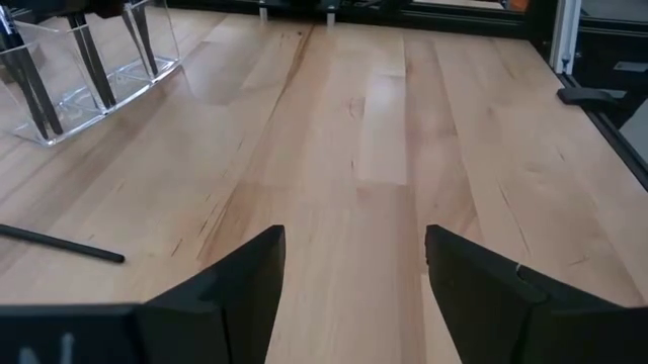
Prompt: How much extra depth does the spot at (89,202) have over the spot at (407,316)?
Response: Roughly 48mm.

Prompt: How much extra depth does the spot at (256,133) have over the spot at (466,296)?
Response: Roughly 228mm.

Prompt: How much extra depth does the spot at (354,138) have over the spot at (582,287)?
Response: Roughly 100mm.

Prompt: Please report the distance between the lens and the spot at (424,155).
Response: Roughly 297mm.

